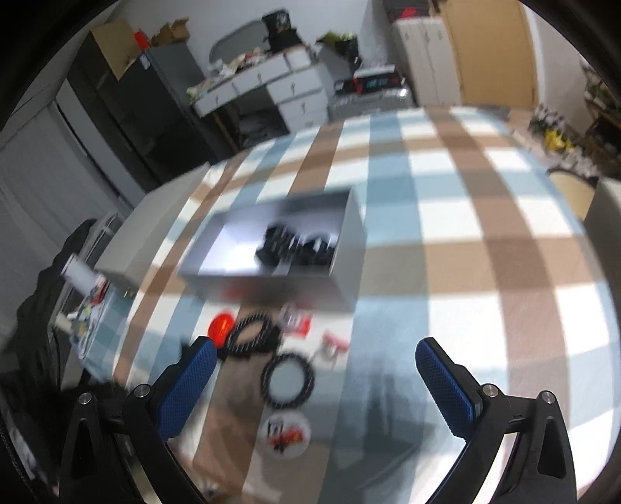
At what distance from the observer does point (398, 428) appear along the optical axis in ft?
0.432

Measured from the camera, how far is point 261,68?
3.433 ft

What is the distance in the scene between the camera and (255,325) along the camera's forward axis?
228 mm

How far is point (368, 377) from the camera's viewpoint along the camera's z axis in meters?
0.163

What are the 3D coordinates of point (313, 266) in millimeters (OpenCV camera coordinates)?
(-4, -3, 199)

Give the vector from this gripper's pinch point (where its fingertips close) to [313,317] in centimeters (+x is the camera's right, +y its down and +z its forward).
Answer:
(-0.4, 0.7, 8.2)

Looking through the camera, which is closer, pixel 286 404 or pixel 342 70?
pixel 286 404

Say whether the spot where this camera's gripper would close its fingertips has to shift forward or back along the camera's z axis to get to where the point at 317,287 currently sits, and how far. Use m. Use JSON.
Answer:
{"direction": "forward", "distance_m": 0.044}

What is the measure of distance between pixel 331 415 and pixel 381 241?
0.169m

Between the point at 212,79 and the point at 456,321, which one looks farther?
the point at 212,79

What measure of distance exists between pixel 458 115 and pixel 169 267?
25.52 inches

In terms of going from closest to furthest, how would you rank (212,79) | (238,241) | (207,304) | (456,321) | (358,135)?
(456,321)
(207,304)
(238,241)
(358,135)
(212,79)

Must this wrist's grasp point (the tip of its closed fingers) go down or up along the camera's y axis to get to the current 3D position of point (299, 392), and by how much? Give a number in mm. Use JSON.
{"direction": "down", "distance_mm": 61}

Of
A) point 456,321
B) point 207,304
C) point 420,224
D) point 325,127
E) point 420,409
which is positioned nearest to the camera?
point 420,409

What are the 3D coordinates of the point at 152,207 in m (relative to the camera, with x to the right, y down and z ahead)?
(-0.460, -0.174, 0.536)

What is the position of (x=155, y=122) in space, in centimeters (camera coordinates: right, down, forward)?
(-137.2, -124.2, 138.2)

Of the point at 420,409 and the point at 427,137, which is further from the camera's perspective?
the point at 427,137

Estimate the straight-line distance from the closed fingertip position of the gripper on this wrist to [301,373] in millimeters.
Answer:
74

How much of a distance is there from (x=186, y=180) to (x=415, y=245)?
0.578 meters

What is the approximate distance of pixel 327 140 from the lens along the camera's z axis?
1.467 feet

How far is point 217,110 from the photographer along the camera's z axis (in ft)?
4.896

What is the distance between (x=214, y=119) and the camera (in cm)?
154.9

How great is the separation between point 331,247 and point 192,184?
0.475m

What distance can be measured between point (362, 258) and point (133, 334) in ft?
1.234

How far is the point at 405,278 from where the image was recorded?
202 millimetres

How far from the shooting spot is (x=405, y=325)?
6.95 inches

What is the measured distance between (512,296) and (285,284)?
0.190 metres
